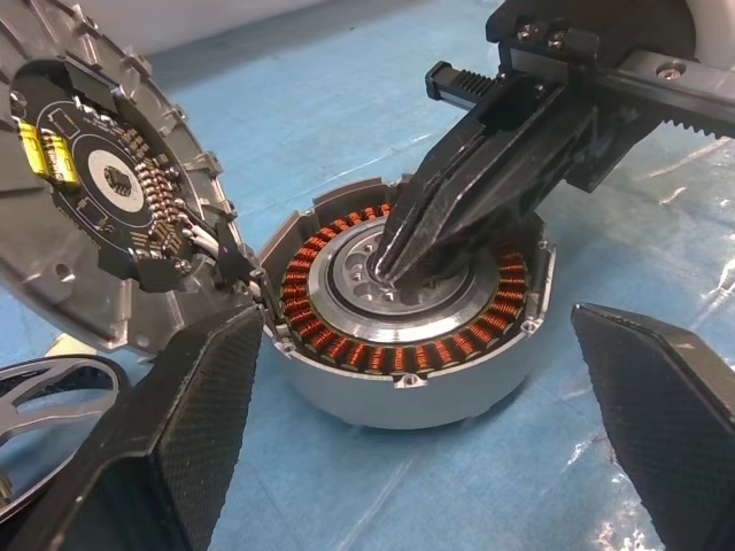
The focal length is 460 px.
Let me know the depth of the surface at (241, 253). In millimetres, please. It's about 130 millimetres away.
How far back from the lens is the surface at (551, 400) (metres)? It's roughly 0.144 metres from the lens.
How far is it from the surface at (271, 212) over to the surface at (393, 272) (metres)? Close to 0.143 metres.
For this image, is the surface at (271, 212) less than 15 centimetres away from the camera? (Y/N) N.
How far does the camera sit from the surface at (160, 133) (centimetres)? It's about 12.3 centimetres away.
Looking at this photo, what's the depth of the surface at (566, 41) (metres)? Somewhere near 0.114 metres.
